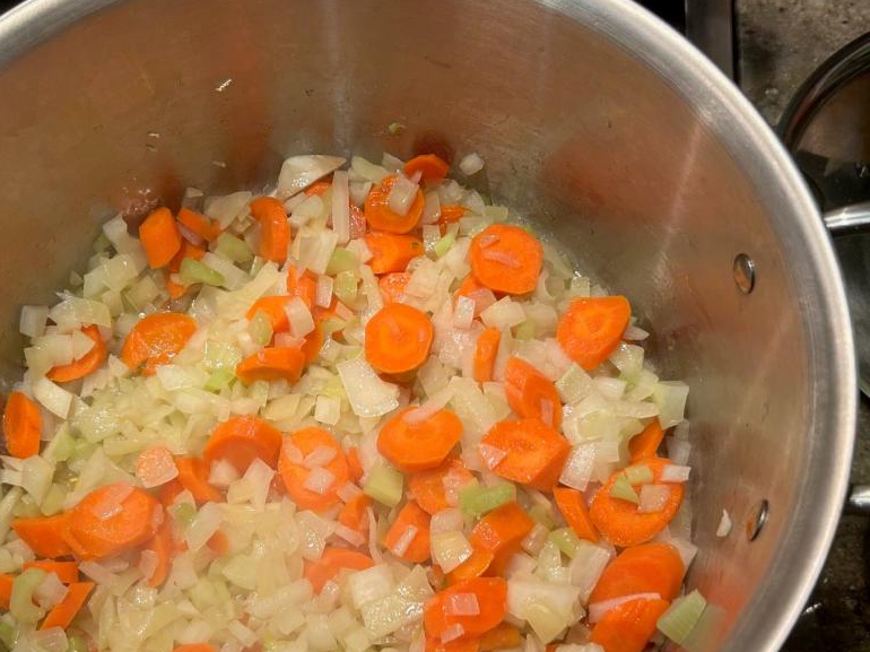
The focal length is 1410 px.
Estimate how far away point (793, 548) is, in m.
0.36
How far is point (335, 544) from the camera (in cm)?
45.5
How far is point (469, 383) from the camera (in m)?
0.47
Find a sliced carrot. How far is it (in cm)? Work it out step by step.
Pixel: (629, 514)
Edge pixels: (598, 528), (684, 487)
Span in the image = sqrt((684 - 598)^2 + (528 - 487)^2) = 95 px
Physical span ≈ 3.0 cm
Distance = focal length * physical span / span in the image = 1410 * 3.0 / 95 = 44.5 cm
